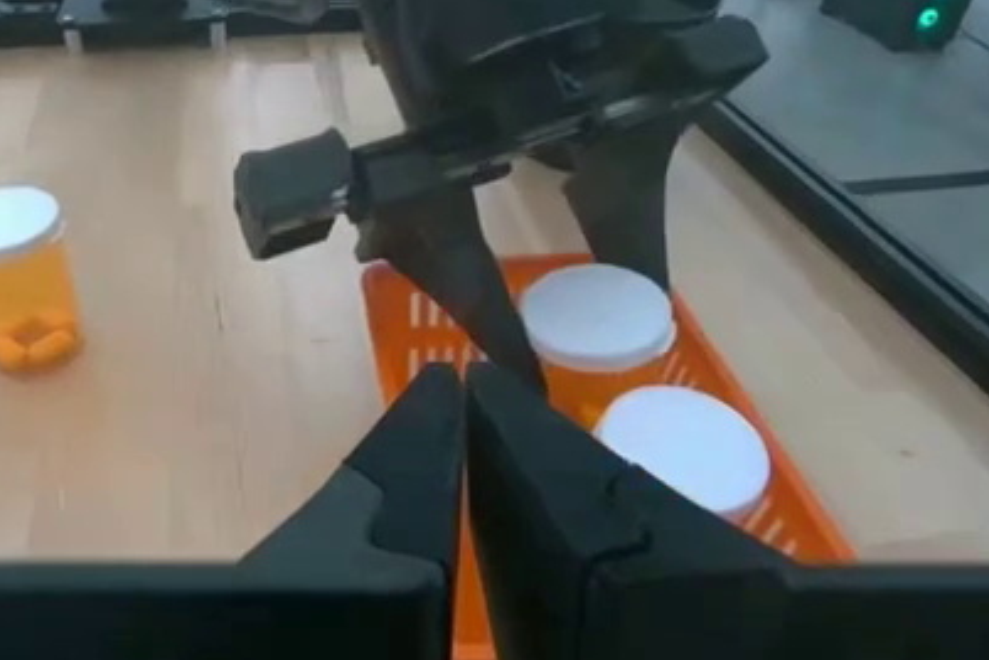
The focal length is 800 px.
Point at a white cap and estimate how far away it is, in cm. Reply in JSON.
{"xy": [594, 309], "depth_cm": 26.0}
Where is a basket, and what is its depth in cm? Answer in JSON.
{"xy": [419, 341], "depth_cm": 30.8}
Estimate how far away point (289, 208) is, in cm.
24.4
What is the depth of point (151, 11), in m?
0.600
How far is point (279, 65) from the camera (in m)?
0.575
